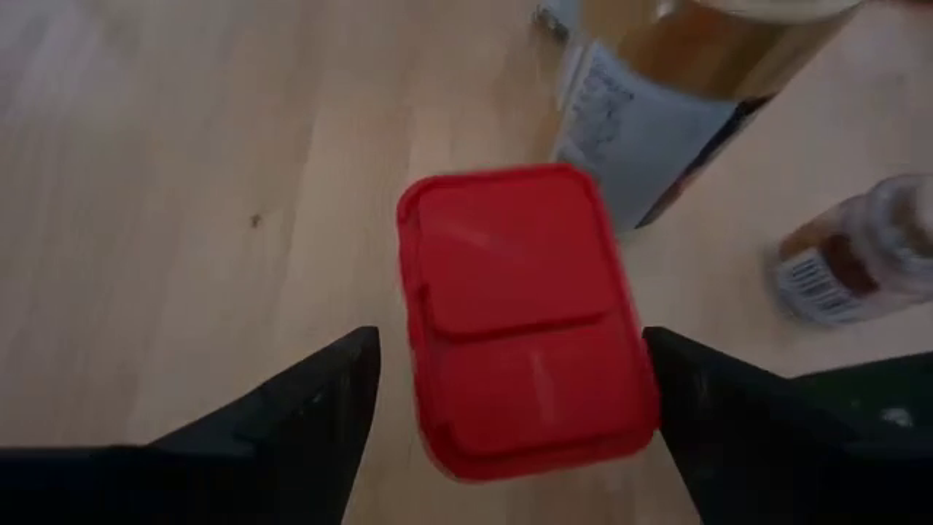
> how far sideways is the red lid located at (535, 394) from the tool tip
Answer in centimetres. Number only. Positive means right.
0.3
> What's the left/right, up/down, in/out move that gets the jaws onto the small cork-topped jar located at (853, 269) (centimetres)? Number only. Positive means right and up and forward.
12.1, 0.0, 5.4
